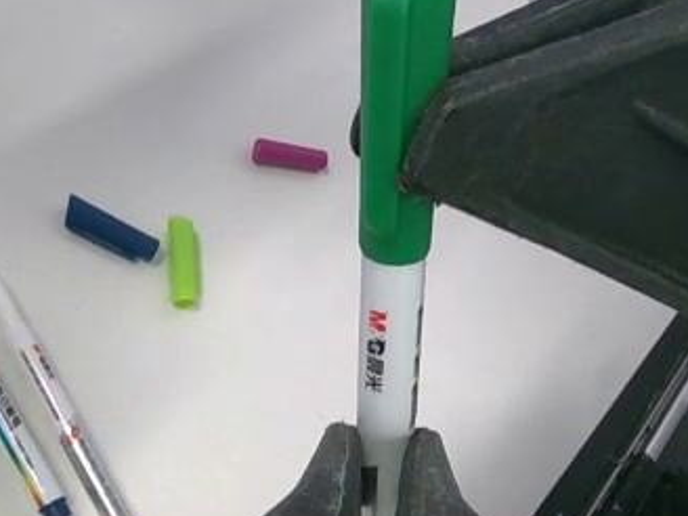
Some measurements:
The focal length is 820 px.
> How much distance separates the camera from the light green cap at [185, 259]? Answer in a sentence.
The camera is 37.9 cm from the light green cap at [185, 259].
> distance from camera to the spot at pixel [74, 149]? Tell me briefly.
38.6 cm or so.
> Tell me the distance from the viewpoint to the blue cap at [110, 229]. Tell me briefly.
36.6 cm, roughly.
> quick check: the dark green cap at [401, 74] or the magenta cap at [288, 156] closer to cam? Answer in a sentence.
It's the dark green cap.
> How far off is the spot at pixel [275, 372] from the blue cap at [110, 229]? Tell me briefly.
roughly 9.5 cm
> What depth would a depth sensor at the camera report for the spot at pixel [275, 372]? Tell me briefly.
About 38.3 cm from the camera.
